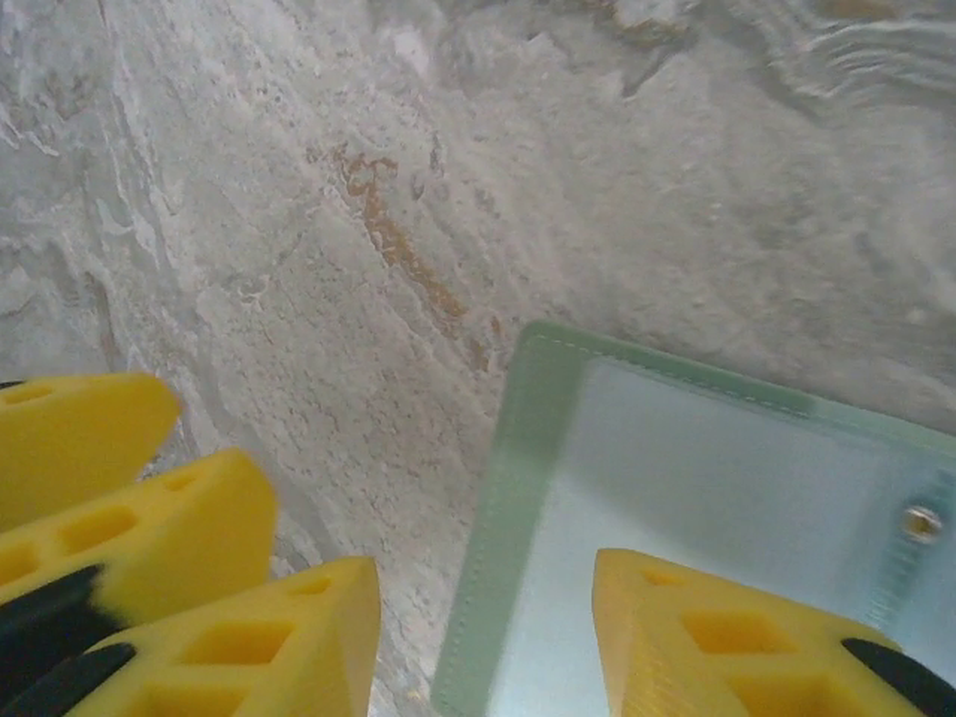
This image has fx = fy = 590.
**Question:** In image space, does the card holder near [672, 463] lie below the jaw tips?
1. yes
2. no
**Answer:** 2

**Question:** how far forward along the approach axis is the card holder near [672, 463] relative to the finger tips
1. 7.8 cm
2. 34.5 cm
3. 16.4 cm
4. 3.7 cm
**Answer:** 4

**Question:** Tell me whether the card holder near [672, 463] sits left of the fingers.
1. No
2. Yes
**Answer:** 1

